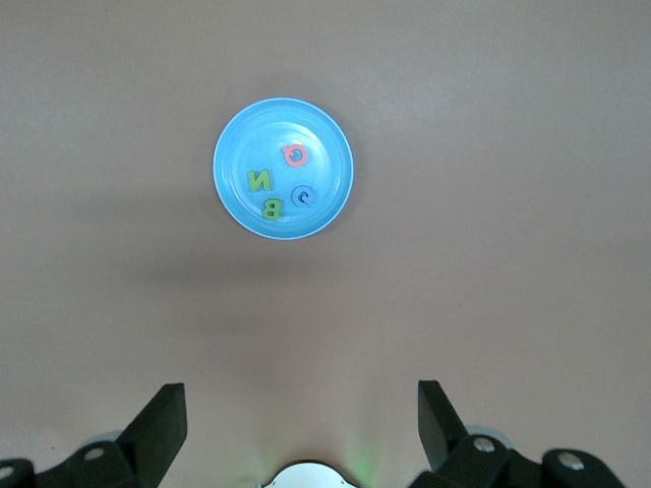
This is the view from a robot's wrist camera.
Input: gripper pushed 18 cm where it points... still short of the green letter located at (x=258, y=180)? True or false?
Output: True.
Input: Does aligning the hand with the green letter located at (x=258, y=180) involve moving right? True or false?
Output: False.
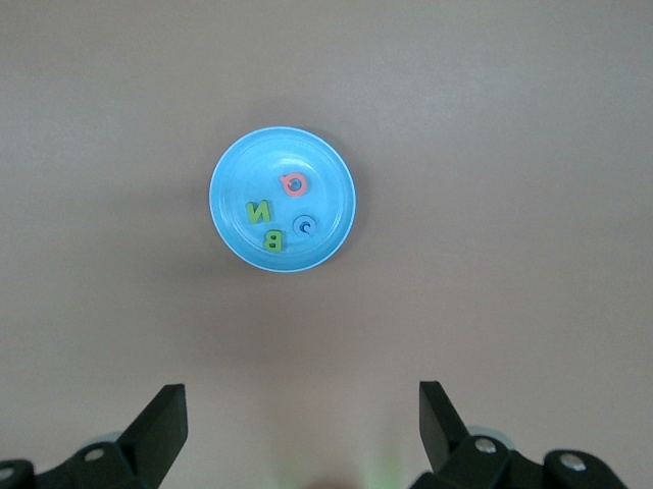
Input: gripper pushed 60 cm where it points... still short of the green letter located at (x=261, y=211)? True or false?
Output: False.
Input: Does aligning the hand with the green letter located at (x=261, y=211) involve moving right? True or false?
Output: False.
